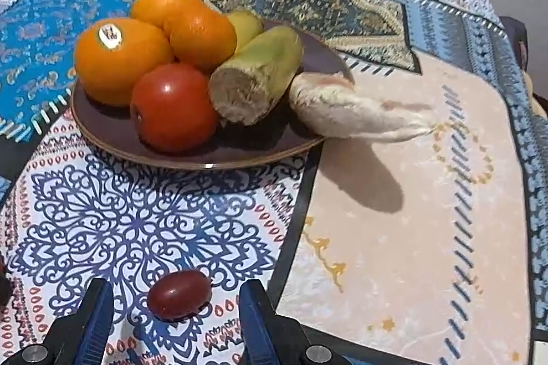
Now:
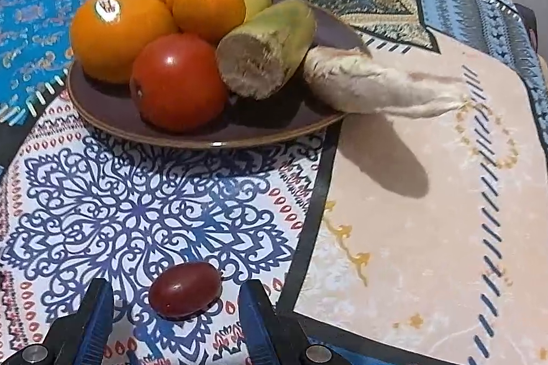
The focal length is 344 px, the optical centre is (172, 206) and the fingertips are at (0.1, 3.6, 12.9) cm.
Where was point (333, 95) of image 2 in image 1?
[314, 121]
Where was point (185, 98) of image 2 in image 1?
[180, 124]
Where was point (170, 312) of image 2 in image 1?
[166, 314]
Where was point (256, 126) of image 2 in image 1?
[244, 148]
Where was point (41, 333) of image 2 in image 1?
[47, 333]
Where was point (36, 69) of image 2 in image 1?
[40, 88]
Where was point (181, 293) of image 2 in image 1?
[176, 297]
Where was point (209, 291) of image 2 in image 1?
[200, 296]
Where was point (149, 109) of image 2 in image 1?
[147, 133]
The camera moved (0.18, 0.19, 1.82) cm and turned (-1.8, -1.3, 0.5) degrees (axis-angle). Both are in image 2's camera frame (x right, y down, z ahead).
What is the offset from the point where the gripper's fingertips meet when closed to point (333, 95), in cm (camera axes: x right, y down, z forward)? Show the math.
Same point in image 1: (314, 121)
Lens distortion: too large to triangulate
Estimated depth ≈ 13.5 cm
Right of the camera ≈ 7.2 cm
Down from the camera ≈ -4.9 cm
From the fingertips = (right, down, depth) − fingertips = (7.2, -4.9, 13.5) − (0.1, 3.6, 12.9) = (7.1, -8.5, 0.6) cm
Between the fingers? no
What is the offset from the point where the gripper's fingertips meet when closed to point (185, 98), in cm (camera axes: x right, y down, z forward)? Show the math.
Same point in image 1: (180, 124)
Lens distortion: too large to triangulate
Estimated depth ≈ 14.4 cm
Right of the camera ≈ 0.5 cm
Down from the camera ≈ -4.7 cm
From the fingertips = (right, down, depth) − fingertips = (0.5, -4.7, 14.4) − (0.1, 3.6, 12.9) = (0.4, -8.3, 1.5) cm
Between the fingers? no
